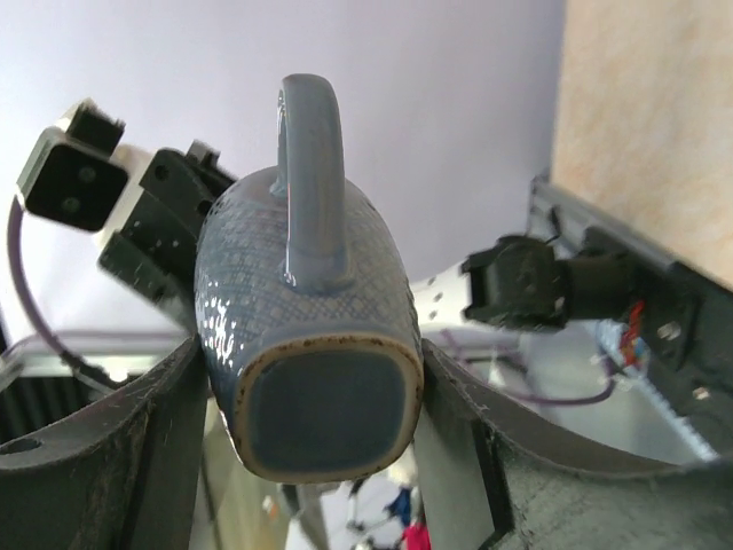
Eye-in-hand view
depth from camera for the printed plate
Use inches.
I can't answer that: there isn't a printed plate in the photo.
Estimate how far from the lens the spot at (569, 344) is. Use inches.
It's about 25.7 in away.
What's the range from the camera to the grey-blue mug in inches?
4.3 in.
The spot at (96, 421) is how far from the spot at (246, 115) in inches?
I get 27.4 in.
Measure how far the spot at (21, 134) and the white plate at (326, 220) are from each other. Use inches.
I don't see a white plate.
